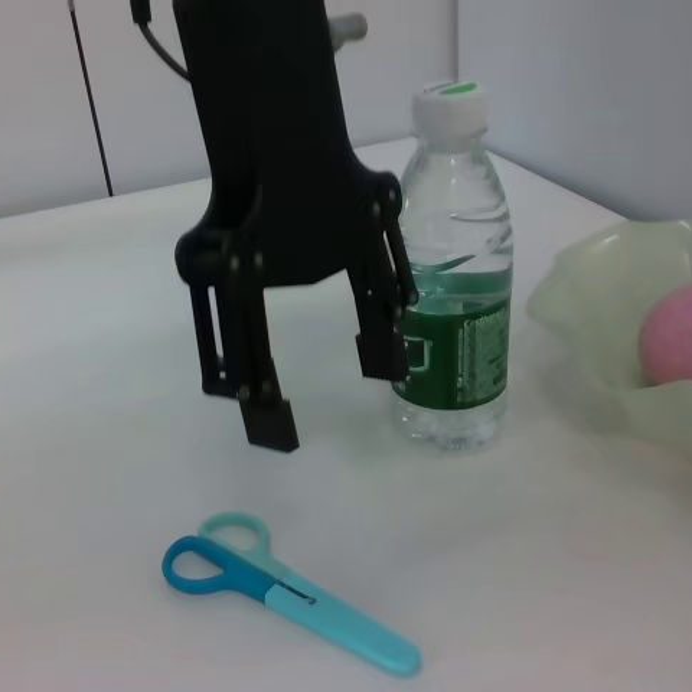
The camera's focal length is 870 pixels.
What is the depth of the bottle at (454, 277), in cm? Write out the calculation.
True span ≈ 17.8 cm
Edges: (449, 449), (461, 83)
Apparent span = √((461 - 449)² + (449 - 83)²) = 366 px
Distance from the camera = focal length · true span / apparent span = 870 · 17.8 / 366 = 42.3 cm
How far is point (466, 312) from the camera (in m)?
0.404
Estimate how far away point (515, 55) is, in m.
0.779
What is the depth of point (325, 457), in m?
0.454
